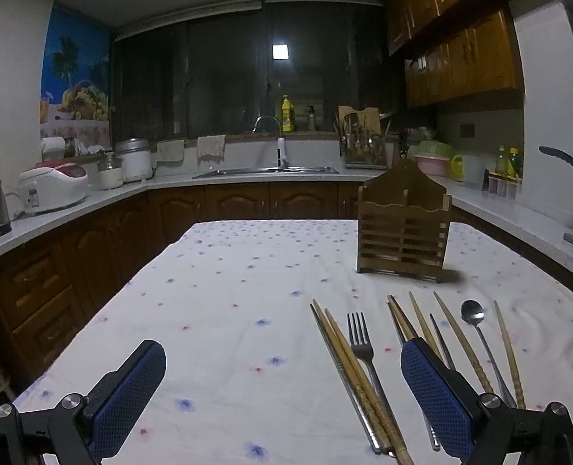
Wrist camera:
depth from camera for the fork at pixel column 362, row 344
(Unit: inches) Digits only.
10.9
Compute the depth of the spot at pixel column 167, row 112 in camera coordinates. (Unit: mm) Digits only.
2039
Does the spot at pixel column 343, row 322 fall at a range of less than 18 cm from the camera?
nope
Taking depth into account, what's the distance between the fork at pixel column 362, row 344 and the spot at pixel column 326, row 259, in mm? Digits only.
236
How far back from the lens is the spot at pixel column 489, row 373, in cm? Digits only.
20.7
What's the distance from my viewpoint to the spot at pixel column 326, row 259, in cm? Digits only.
50.2
